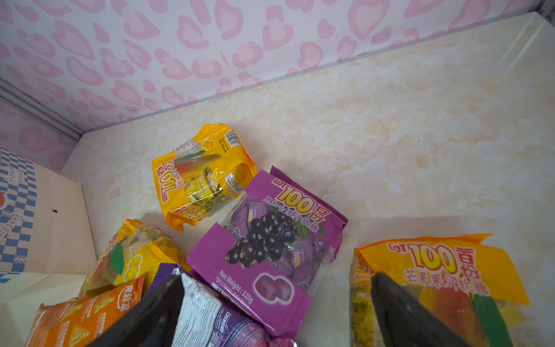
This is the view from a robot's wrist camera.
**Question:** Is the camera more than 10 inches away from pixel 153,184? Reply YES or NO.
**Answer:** YES

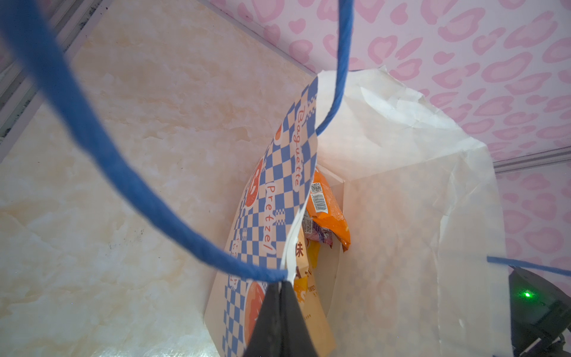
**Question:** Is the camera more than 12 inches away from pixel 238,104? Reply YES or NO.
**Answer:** YES

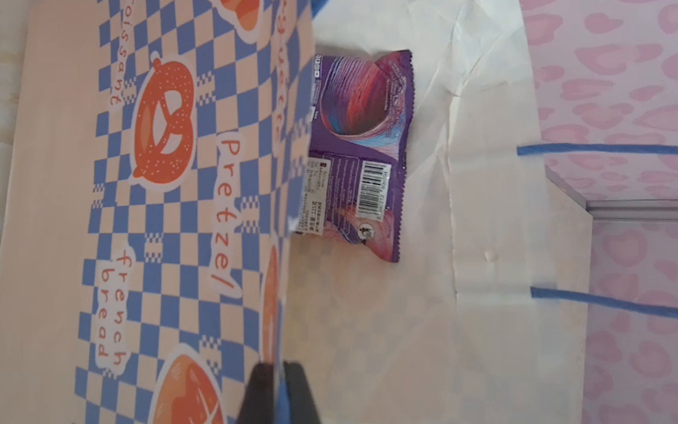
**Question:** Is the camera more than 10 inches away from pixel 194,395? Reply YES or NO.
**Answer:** NO

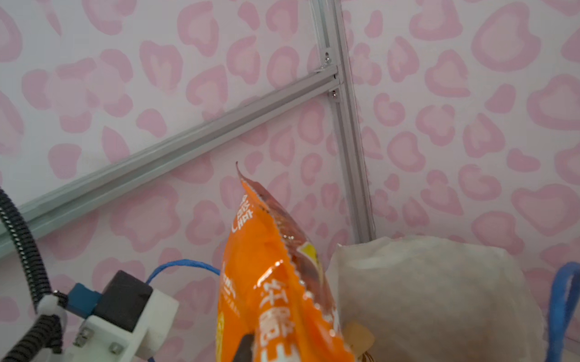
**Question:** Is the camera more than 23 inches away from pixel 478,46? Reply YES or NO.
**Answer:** NO

